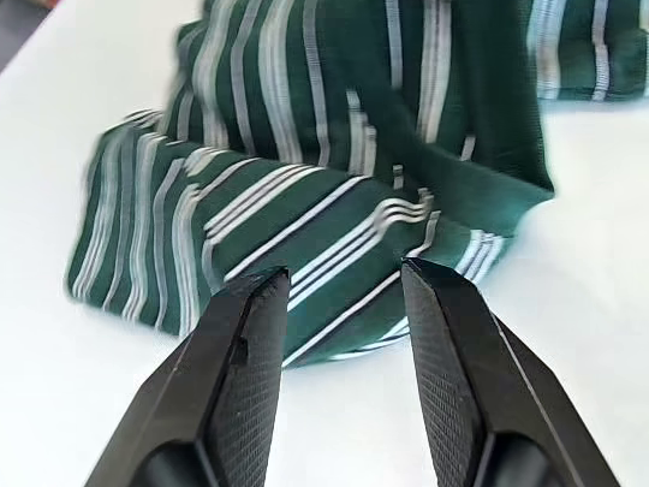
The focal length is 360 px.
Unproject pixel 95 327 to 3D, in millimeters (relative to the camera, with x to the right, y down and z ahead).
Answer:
(-144, 53, 223)

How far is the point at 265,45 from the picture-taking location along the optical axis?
0.22m

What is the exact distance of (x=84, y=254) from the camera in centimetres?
24.7

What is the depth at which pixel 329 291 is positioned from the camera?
6.38 inches

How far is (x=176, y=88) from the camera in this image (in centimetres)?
26.3

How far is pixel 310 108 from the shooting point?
0.21 metres

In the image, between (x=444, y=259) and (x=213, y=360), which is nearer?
(x=213, y=360)

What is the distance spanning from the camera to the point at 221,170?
0.19 meters

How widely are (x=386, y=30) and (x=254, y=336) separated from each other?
0.18m

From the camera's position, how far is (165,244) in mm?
207

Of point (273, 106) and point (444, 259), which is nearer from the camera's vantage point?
point (444, 259)

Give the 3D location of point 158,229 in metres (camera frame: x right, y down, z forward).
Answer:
(-0.098, -0.008, 0.213)

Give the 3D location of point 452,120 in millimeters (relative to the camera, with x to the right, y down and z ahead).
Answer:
(62, -60, 182)

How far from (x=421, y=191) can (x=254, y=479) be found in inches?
5.43

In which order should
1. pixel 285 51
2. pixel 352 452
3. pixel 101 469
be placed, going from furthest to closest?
pixel 285 51 → pixel 352 452 → pixel 101 469

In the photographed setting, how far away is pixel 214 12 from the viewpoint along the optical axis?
0.26m

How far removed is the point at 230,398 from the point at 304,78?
0.19m

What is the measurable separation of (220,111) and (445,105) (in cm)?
13.4

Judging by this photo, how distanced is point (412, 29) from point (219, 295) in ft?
0.58

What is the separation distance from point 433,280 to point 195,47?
25.0 cm

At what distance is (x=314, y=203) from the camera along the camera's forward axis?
0.17 meters

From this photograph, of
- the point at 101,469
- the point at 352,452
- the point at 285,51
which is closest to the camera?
the point at 101,469

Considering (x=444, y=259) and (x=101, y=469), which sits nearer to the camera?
(x=101, y=469)
